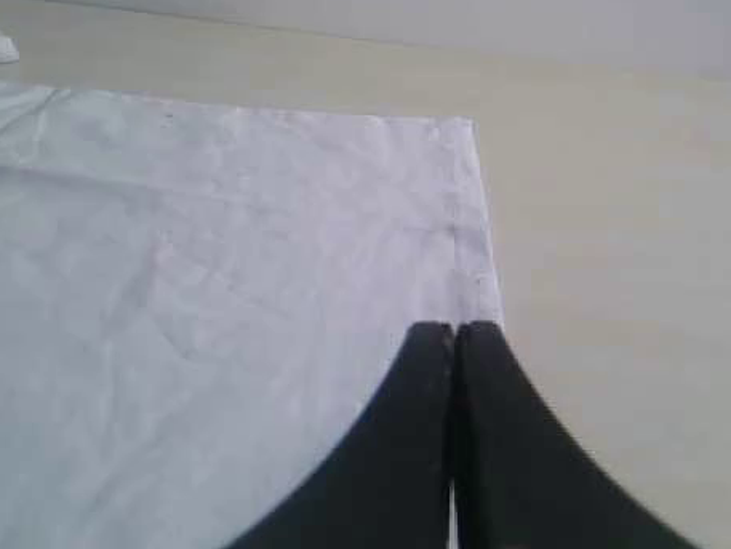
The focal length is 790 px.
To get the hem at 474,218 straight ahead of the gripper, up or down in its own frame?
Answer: down
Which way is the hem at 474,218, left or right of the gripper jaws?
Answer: right
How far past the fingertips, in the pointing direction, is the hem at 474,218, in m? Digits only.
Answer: 0.318
